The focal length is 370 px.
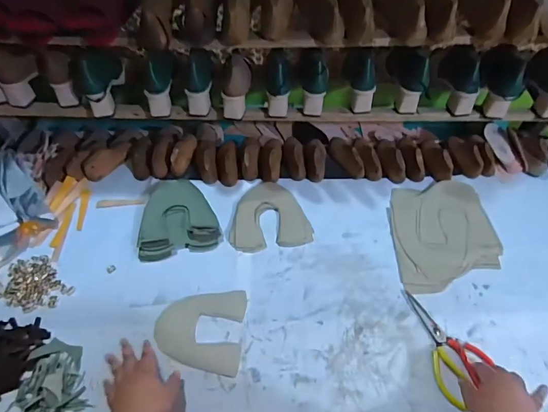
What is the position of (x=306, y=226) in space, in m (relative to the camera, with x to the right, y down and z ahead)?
(0.073, 0.046, 0.814)

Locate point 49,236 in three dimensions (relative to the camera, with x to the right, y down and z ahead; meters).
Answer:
(-0.501, 0.068, 0.820)

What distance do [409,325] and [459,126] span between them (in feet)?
2.401

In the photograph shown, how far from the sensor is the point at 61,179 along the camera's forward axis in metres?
0.883

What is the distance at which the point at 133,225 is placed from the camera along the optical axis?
836 millimetres

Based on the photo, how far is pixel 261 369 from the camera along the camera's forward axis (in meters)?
0.647

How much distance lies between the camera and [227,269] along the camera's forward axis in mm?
767

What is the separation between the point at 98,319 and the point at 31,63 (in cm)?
67.2

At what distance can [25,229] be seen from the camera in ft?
2.620

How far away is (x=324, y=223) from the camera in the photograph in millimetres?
822

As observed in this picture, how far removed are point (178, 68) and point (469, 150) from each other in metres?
0.753

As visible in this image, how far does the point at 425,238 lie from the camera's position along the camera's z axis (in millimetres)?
795

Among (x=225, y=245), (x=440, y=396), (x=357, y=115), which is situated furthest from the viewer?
(x=357, y=115)

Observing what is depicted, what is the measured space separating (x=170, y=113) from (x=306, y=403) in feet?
2.253

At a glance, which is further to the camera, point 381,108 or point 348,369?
point 381,108

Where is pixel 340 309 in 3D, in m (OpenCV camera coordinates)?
(0.129, 0.199, 0.711)

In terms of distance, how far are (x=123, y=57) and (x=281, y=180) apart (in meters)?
0.518

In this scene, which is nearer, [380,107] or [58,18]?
[58,18]

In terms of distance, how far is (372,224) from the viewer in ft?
2.698

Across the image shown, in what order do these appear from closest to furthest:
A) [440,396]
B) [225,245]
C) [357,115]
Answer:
1. [440,396]
2. [225,245]
3. [357,115]

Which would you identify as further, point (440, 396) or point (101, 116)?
point (101, 116)

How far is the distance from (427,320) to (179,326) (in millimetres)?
463

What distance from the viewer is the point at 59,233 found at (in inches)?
32.45
